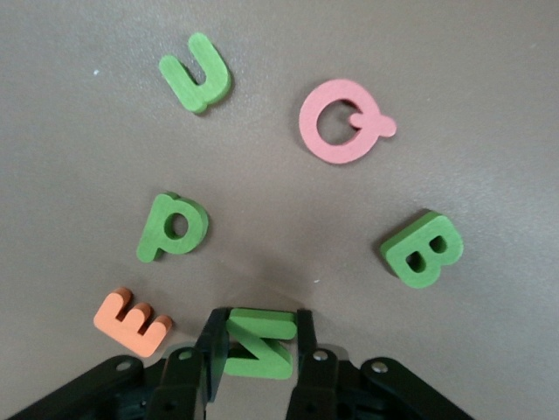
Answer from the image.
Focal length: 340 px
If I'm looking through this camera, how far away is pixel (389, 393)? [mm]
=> 97
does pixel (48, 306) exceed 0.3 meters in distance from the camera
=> No
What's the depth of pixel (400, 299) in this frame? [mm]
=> 158
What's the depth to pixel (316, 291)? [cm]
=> 15.7
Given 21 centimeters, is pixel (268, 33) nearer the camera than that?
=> Yes
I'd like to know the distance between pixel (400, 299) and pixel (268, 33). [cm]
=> 13.0
